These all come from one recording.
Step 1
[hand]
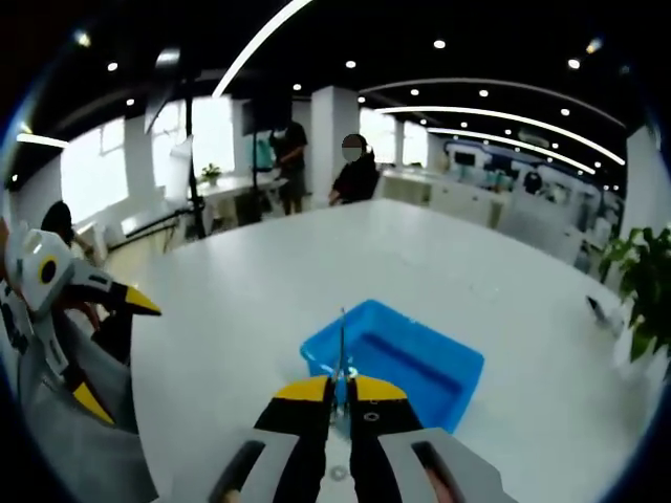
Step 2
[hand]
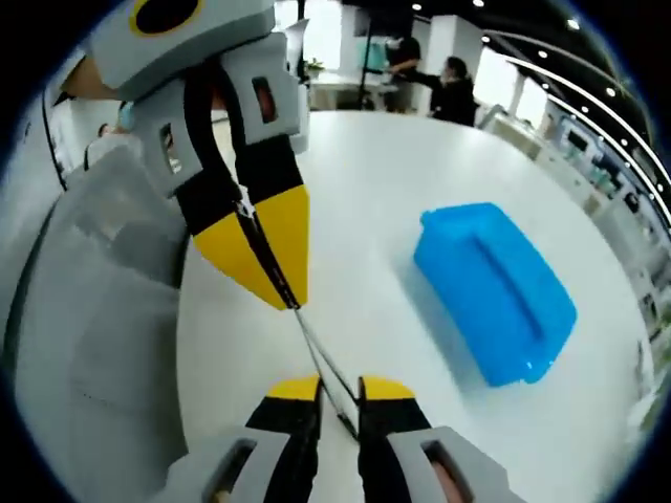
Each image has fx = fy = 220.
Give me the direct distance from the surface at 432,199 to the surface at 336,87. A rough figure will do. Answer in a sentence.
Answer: My estimate is 193 cm.
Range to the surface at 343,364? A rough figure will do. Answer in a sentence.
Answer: The depth is 15 cm.
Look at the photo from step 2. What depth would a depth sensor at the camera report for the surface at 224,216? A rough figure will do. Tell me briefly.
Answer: 8 cm.
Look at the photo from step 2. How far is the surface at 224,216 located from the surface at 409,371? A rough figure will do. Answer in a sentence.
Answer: That's roughly 16 cm.
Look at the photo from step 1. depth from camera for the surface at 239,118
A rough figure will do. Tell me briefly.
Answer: Looks like 315 cm.
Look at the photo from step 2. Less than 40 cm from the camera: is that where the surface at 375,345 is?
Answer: Yes
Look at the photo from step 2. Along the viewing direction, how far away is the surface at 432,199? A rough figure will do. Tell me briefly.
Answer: Around 29 cm.
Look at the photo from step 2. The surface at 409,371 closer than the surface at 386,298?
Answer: Yes
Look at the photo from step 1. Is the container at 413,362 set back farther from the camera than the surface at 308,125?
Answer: No
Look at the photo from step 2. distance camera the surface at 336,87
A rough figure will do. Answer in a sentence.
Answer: Its depth is about 150 cm.
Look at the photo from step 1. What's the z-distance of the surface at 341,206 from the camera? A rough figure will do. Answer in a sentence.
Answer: The surface at 341,206 sits about 97 cm away.
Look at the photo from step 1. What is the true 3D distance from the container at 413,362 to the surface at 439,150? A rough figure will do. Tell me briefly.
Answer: Around 617 cm, point to point.
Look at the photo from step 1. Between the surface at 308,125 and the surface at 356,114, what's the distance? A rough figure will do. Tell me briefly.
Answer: roughly 105 cm
